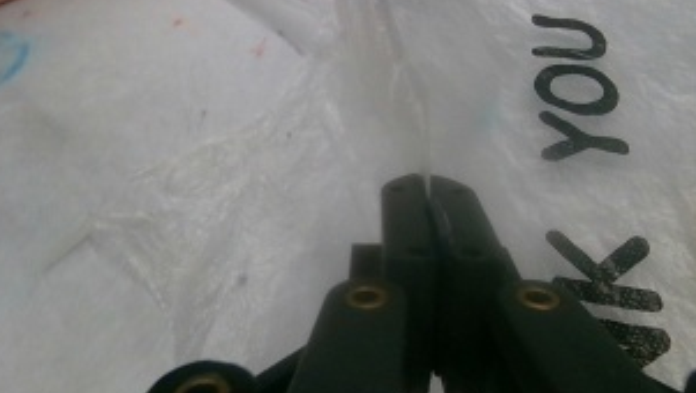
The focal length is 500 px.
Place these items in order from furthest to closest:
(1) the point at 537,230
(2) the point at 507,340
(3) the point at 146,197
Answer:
(3) the point at 146,197
(1) the point at 537,230
(2) the point at 507,340

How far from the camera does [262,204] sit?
156 mm

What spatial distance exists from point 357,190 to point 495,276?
0.078 metres

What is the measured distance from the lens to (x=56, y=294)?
145mm

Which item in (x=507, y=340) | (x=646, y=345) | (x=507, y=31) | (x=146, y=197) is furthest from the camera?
(x=507, y=31)

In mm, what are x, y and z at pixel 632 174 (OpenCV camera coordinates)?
(87, -7, 147)

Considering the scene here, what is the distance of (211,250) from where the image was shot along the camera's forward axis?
148 mm

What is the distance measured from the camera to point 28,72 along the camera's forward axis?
0.209m

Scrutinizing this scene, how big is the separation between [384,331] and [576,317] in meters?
0.026

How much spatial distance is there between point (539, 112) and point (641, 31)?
0.063 m

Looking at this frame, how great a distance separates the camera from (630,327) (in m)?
0.121

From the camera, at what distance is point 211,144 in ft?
0.571

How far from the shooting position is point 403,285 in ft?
0.258

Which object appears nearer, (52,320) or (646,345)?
(646,345)

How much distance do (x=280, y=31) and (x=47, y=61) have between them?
0.095m

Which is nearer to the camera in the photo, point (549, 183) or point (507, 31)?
point (549, 183)

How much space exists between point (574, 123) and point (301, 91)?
96 millimetres

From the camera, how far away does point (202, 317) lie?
0.136 meters

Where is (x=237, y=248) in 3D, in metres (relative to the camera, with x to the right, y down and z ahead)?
(-0.032, 0.015, 0.147)

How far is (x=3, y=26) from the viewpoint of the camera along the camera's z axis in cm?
23.0

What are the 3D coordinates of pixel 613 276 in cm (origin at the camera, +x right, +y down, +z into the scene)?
(7.1, 2.1, 12.8)

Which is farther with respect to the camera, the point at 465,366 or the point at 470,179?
the point at 470,179

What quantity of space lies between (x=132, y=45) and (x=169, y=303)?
125mm
